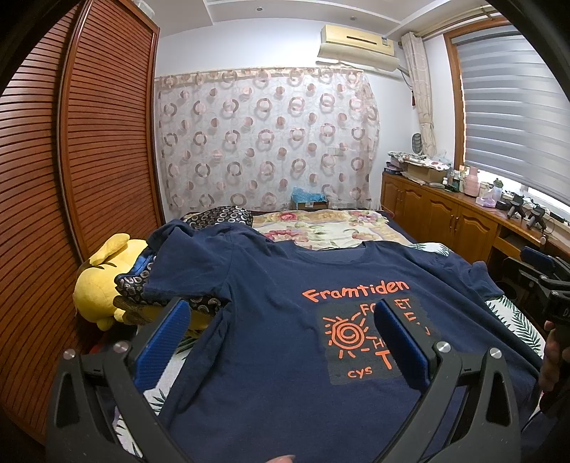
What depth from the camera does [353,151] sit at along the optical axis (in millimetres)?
2067

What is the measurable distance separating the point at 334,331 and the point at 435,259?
322 mm

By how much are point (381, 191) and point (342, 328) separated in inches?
93.26

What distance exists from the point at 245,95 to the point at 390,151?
1595mm

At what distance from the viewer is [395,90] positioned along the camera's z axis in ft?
6.015

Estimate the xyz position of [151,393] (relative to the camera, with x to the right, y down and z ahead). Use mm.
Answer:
(-153, 182, 171)

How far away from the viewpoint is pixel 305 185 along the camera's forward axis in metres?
2.190

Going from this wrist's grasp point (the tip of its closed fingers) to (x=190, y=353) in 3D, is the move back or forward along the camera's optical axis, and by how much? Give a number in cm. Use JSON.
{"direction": "forward", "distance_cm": 6.5}

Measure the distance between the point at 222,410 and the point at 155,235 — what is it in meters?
0.277

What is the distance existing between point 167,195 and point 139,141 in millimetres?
1220

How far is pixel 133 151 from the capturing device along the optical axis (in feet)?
2.875

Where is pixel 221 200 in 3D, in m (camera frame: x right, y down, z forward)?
(-0.623, -0.370, 2.154)

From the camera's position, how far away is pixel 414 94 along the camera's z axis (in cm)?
163.5

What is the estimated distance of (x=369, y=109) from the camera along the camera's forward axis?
74.76 inches

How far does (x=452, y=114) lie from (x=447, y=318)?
216.5 centimetres

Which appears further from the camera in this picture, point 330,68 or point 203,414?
point 330,68

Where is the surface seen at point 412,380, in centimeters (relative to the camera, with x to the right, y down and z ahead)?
(5.1, 5.6, 6.1)

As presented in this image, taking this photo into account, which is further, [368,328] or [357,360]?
[368,328]

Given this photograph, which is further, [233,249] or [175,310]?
[233,249]

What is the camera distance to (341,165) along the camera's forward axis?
2.120 meters

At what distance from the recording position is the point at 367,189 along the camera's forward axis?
88.11 inches

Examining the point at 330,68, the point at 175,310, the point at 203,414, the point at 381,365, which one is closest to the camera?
the point at 175,310

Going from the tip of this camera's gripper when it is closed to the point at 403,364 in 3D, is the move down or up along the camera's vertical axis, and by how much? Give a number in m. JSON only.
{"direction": "down", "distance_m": 0.019}

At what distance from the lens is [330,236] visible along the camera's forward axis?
124.1 centimetres

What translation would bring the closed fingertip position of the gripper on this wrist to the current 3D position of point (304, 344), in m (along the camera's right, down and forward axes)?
(0.028, 0.105, 0.130)

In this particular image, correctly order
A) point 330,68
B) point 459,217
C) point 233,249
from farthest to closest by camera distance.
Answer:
point 330,68
point 459,217
point 233,249

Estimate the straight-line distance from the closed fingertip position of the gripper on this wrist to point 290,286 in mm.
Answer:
250
